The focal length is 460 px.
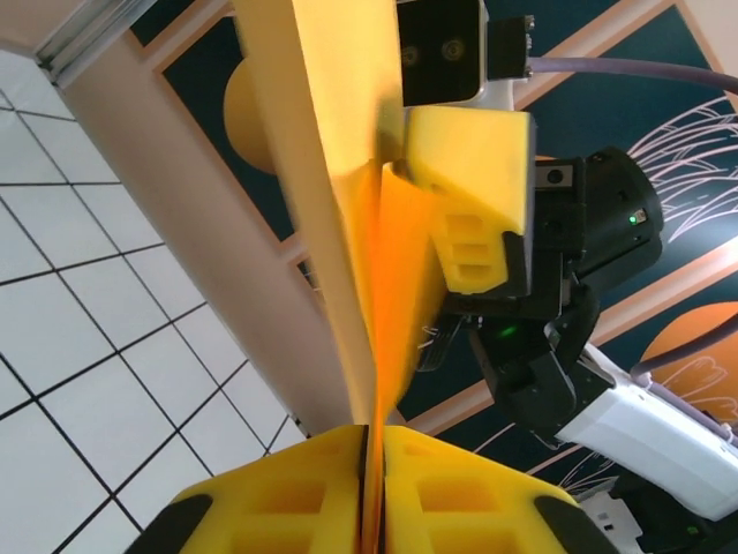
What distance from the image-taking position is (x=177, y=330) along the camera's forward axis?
1.819 ft

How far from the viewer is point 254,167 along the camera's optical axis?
0.69m

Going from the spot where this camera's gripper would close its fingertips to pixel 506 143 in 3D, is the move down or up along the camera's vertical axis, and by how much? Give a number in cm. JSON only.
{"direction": "up", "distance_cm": 6.9}

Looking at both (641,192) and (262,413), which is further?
(262,413)

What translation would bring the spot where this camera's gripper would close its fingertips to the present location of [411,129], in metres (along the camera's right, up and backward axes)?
(0.009, 0.070, -0.016)

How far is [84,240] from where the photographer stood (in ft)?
1.66

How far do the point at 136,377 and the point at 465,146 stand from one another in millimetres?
454

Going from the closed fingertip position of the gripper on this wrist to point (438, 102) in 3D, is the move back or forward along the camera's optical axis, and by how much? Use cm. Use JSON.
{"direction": "forward", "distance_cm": 9.4}

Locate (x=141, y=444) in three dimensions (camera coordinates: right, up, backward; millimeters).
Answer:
(-209, -153, -420)

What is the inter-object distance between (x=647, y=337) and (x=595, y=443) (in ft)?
1.47

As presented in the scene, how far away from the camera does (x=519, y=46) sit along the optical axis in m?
0.18

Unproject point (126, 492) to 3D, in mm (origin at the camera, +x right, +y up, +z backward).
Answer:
(-203, -179, -382)

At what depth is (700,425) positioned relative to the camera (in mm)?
335

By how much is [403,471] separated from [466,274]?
83 millimetres

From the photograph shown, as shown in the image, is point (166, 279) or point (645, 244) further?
point (166, 279)

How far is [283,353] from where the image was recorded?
742 millimetres

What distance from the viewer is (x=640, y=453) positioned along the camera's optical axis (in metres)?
0.32

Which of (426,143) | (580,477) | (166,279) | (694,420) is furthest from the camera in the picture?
(580,477)

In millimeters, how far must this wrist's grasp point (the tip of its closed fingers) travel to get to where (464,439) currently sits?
693

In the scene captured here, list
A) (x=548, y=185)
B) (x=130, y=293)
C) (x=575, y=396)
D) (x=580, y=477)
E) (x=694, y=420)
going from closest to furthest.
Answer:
(x=548, y=185), (x=575, y=396), (x=694, y=420), (x=130, y=293), (x=580, y=477)

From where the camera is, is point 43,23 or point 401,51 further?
point 43,23

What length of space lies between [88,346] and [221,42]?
18.77 inches

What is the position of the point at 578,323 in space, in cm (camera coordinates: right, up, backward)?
(12.3, -2.6, -26.5)

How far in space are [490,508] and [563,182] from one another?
0.15m

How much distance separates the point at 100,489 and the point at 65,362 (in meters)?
0.12

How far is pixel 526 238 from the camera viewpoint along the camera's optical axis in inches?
4.98

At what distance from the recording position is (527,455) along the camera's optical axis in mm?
727
